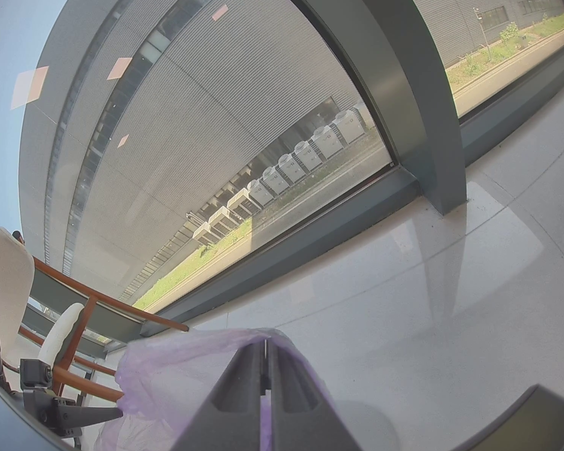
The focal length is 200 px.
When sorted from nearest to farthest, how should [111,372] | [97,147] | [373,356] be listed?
[373,356] < [97,147] < [111,372]

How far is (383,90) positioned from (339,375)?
486mm

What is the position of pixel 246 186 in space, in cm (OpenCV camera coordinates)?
(-8.7, -9.5, 47.4)

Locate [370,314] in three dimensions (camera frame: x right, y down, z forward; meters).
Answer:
(0.167, 0.162, 0.331)

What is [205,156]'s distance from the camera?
41.8 centimetres

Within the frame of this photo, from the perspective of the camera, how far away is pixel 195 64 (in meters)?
0.29

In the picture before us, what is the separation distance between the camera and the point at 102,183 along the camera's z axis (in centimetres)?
42.4

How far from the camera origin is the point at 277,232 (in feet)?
1.84

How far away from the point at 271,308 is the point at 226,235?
248 millimetres

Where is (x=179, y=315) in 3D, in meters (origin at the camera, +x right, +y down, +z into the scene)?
(-0.412, 0.365, 0.686)

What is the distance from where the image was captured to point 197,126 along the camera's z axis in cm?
37.2

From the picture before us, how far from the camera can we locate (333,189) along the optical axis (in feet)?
1.59

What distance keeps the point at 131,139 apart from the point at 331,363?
644 millimetres

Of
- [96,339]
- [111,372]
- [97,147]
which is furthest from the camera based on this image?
[96,339]

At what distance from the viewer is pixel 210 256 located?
0.62 m

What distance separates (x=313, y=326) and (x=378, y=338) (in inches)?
5.46

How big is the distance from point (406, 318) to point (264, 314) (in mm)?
340

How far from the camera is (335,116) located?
0.38 metres

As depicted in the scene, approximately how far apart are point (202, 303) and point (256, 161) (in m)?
0.51

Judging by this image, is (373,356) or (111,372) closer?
(373,356)

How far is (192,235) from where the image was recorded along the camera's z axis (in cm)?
56.3

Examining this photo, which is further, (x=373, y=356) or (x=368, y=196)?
(x=368, y=196)

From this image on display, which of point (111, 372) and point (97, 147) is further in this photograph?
point (111, 372)
